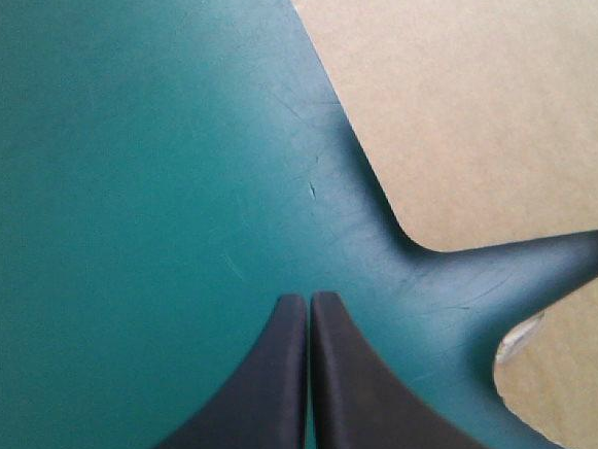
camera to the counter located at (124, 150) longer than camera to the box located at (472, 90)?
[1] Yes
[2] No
1
